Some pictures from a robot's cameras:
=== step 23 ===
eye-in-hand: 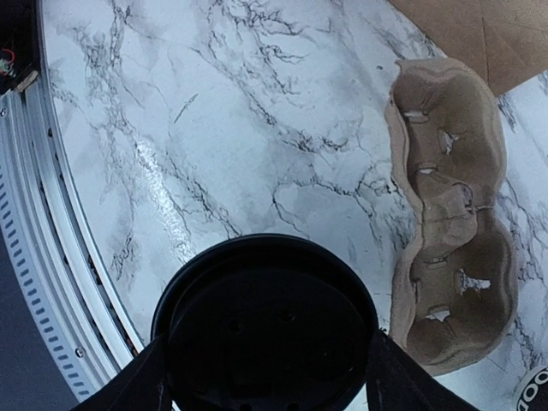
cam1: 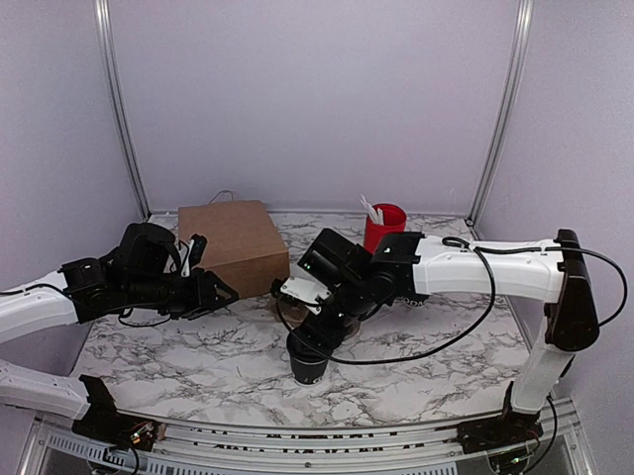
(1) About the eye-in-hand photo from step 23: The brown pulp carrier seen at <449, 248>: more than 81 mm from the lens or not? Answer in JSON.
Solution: {"result": true}
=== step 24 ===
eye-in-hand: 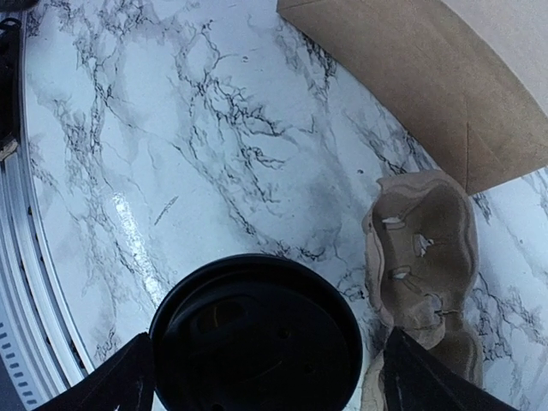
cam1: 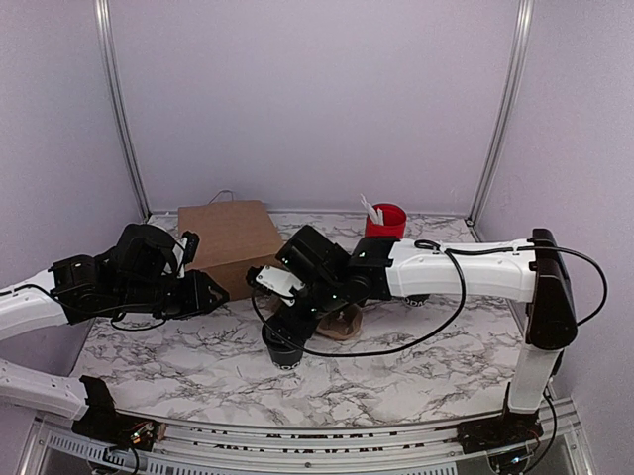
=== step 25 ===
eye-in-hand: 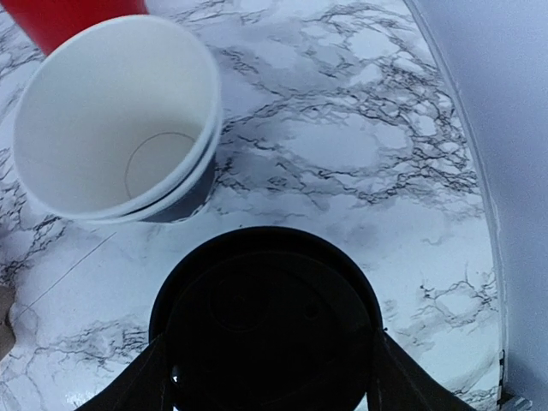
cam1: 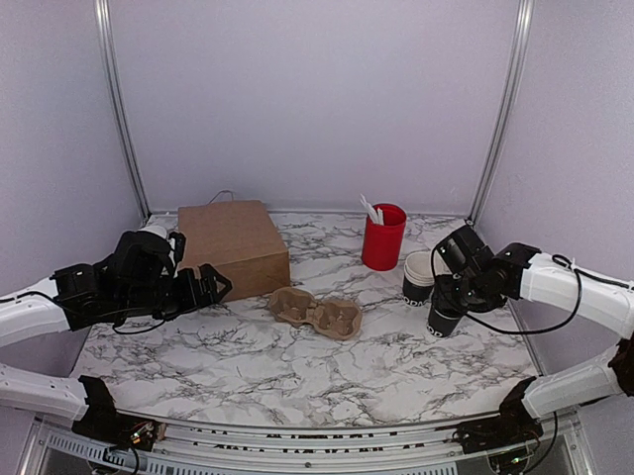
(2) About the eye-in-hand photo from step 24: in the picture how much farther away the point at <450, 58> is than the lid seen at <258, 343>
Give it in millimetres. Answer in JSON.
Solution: {"result_mm": 57}
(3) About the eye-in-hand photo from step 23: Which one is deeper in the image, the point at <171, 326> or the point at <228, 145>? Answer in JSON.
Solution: {"result": "point at <228, 145>"}
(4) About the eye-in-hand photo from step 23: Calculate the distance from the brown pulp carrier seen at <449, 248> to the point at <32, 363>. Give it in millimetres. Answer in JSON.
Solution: {"result_mm": 425}
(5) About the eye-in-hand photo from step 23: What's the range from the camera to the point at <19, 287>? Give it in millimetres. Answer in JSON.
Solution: {"result_mm": 230}
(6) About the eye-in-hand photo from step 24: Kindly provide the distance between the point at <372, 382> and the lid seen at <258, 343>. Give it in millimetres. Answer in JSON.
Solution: {"result_mm": 121}
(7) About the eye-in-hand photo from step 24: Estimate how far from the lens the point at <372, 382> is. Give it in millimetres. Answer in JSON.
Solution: {"result_mm": 165}
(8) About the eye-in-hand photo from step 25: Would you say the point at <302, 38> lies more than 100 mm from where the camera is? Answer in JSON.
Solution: {"result": true}
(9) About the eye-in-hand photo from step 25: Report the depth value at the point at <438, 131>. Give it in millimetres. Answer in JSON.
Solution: {"result_mm": 244}
